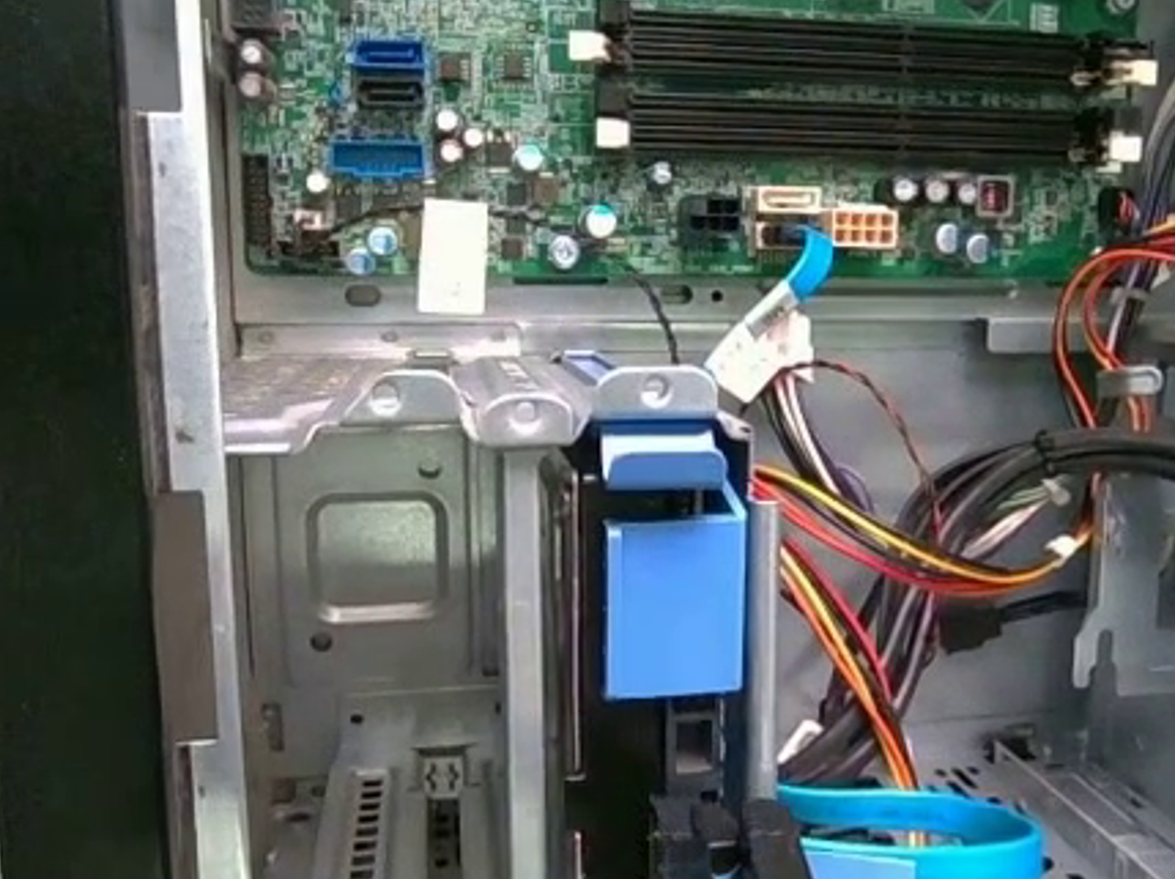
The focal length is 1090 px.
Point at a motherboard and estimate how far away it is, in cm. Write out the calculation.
Position in the image: (653, 9)
Opposite edges: (228, 20), (1135, 20)
Apparent size = 1135 − 228 = 907 px
Physical size ≈ 24.4 cm
Distance = focal length × physical size / apparent size = 1090 × 24.4 / 907 = 29.3 cm
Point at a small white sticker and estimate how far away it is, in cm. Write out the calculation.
Position in the image: (453, 228)
Opposite edges: (450, 312), (458, 200)
Apparent size = √((458 − 450)² + (312 − 200)²) = 112 px
Physical size ≈ 2.4 cm
Distance = focal length × physical size / apparent size = 1090 × 2.4 / 112 = 23.4 cm
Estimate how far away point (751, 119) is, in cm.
28.4
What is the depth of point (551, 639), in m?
0.159
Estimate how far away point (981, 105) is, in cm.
29.9
